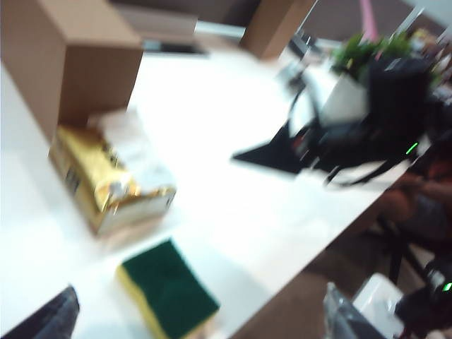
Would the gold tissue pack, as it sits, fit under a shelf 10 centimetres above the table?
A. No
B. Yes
B.
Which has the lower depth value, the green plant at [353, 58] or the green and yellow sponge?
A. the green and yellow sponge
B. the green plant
A.
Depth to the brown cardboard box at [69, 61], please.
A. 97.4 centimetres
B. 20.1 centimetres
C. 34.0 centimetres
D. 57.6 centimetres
C.
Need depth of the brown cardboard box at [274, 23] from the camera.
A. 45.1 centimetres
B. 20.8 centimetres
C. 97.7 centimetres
C.
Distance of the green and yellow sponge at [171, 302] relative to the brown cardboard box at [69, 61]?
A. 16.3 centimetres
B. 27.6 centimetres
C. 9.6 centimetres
B.
